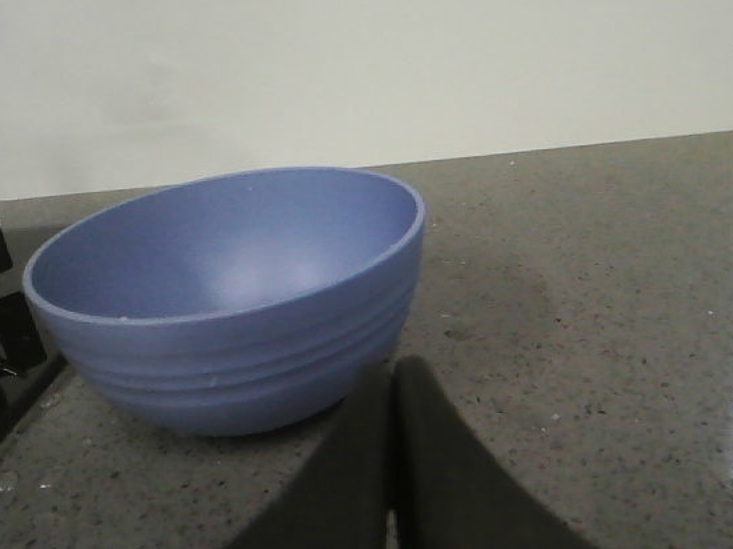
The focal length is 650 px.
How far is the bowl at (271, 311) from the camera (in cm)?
21.1
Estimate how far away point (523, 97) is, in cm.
56.1
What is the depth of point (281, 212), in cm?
32.4
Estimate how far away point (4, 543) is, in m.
0.214
